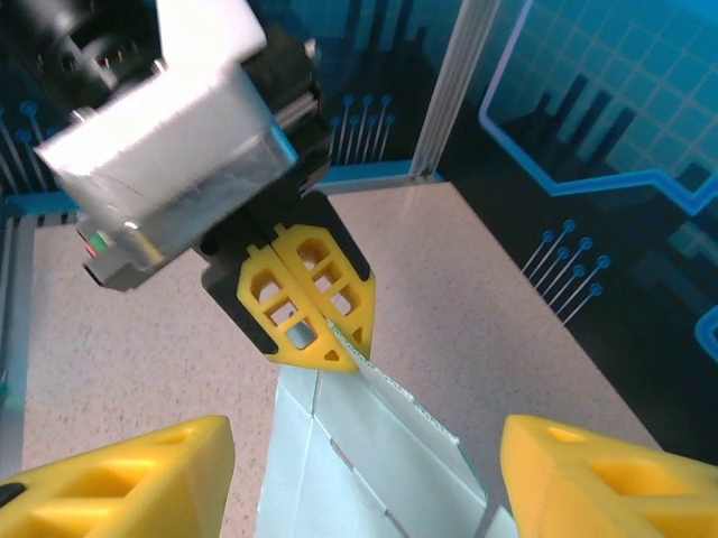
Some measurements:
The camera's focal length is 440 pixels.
<question>Give the depth of point x=318, y=211 relative to the camera. (Unit: cm) No need to be exact.</question>
<answer>16cm</answer>
<question>Which has the lower depth value, point x=146, y=220 or point x=460, y=390?</question>
<answer>point x=146, y=220</answer>
<question>Given point x=267, y=131 and point x=312, y=34, return the one farther from the camera.</question>
<answer>point x=312, y=34</answer>
<question>Need the camera-distance difference: point x=140, y=387 minus point x=102, y=53. (Unit: cm) No need to be exact.</question>
<answer>34cm</answer>
<question>distance from point x=140, y=387 to point x=318, y=211 (cm)? No need to be exact.</question>
<answer>43cm</answer>
<question>What is the Euclidean distance between point x=102, y=53 and point x=312, y=34 (cm)? No need to be exact.</question>
<answer>57cm</answer>
